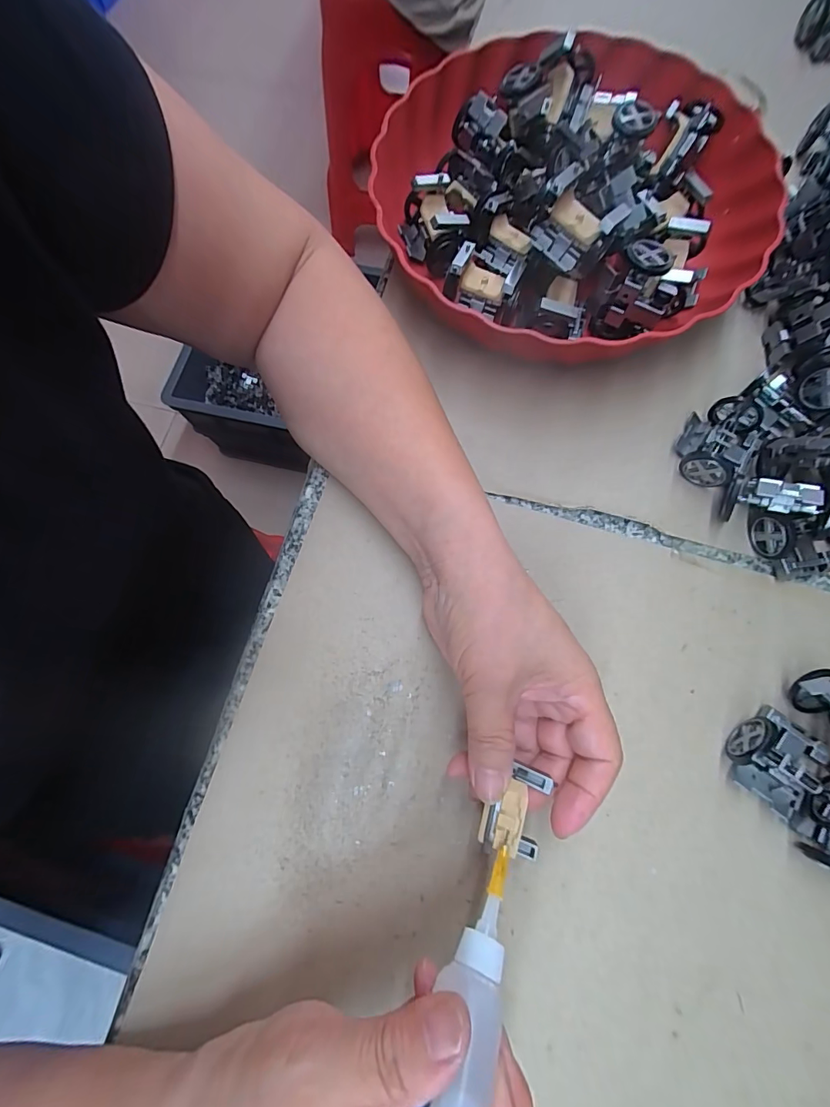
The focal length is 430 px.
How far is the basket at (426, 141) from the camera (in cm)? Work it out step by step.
Edges: (370, 196), (786, 196)
Actual span ≈ 27.5 cm
Span in the image = 786 − 370 = 416 px
Depth = focal length × actual span ÷ span in the image = 430 × 27.5 ÷ 416 = 28.4 cm
